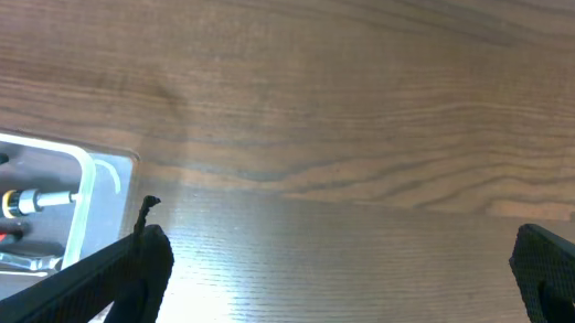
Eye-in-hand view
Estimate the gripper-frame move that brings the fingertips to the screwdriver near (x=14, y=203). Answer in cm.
left 30.5 cm, down 13.6 cm and forward 19.7 cm
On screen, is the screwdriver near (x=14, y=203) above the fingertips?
yes
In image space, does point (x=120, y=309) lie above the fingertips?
no
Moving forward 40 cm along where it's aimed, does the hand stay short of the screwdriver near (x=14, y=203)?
no
